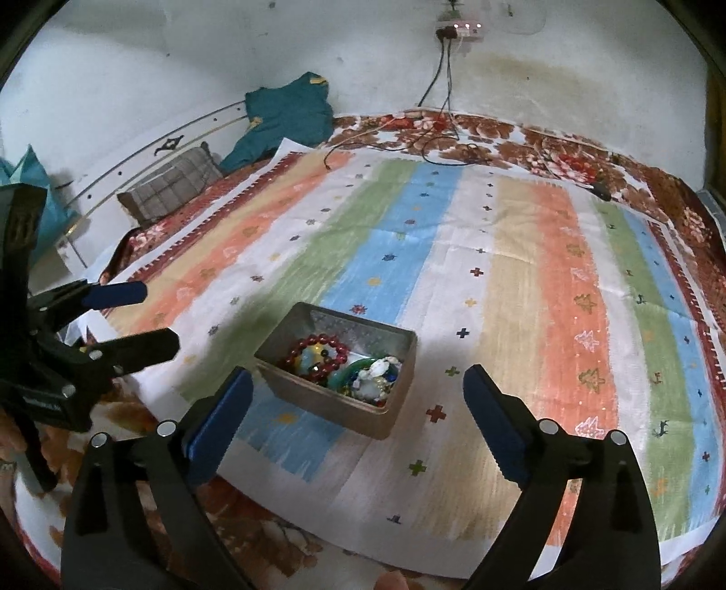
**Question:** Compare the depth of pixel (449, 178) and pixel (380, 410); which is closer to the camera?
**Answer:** Pixel (380, 410)

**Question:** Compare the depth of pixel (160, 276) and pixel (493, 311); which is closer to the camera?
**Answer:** Pixel (493, 311)

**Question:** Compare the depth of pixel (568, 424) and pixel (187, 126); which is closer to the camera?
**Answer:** Pixel (568, 424)

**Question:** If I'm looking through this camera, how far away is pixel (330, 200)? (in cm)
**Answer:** About 61.0 cm

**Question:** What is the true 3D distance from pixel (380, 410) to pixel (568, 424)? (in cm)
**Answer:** About 21.9 cm

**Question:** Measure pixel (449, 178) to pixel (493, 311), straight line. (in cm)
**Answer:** About 43.5 cm

